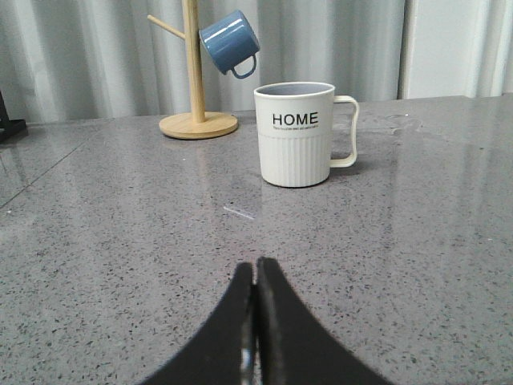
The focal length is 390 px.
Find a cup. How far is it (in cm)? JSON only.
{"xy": [294, 135], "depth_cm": 38.7}
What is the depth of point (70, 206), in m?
0.40
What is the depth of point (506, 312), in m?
0.23
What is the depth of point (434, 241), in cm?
30.7
